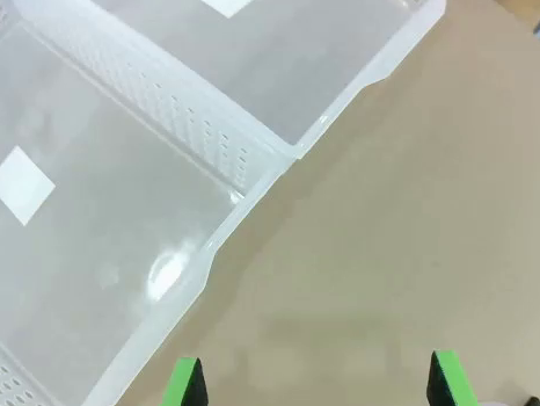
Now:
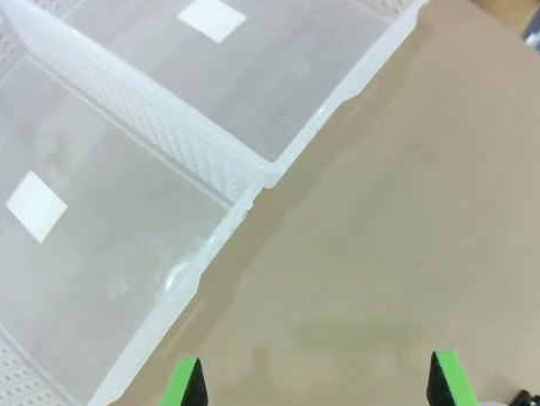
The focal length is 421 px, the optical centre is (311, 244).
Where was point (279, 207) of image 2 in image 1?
[290, 196]
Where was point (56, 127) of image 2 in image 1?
[47, 100]
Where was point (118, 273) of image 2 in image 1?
[110, 262]
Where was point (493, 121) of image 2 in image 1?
[510, 118]
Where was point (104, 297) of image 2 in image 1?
[94, 289]
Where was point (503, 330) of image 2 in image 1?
[516, 334]
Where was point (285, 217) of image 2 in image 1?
[296, 208]
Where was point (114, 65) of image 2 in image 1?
[118, 31]
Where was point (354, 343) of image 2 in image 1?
[365, 346]
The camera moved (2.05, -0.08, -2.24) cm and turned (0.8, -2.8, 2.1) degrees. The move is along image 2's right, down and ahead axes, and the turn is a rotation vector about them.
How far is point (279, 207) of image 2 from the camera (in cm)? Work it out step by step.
In image 1: (290, 196)
Lens distortion: small
With the camera's turn undone = (290, 196) rotated by (-0.8, 2.8, -2.1) degrees = (309, 202)
Parallax in x = 309 − 279 = 30 px
Pixels from centre = 309 − 311 = -2 px
Depth = (focal length × move right − pixels from centre × move ahead) / parallax = (421 × 2.05 − (-2) × (-2.24)) / 30 = (863.05 − 4.48) / 30 = 858.57 / 30 = 28.6 cm
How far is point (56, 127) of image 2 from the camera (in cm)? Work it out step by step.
In image 1: (47, 100)
Lens distortion: too large to triangulate
Depth ≈ 28.2 cm
